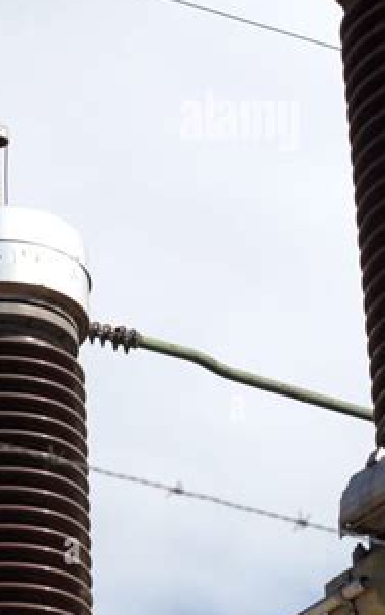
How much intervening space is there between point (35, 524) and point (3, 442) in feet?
1.68

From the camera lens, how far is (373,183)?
13.1 m

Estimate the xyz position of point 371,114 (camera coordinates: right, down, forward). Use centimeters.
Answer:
(83, -90, 1322)

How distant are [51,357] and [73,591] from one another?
1482 mm

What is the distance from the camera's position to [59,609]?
15.4 meters

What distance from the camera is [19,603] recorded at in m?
15.3

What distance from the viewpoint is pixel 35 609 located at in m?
15.3

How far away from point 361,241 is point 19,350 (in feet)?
11.8

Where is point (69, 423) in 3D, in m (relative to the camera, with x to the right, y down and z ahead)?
(-0.69, 0.66, 16.25)

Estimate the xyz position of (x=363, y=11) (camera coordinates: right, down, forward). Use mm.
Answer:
(815, -1412, 13562)

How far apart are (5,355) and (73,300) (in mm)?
647

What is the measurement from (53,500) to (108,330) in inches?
60.5

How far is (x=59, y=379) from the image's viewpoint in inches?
644

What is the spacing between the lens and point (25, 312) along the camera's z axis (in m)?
16.3

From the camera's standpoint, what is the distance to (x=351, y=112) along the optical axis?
13.4 m

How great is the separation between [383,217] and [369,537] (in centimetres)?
151

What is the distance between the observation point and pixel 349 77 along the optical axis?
13.5 meters

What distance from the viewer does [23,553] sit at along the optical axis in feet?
50.8
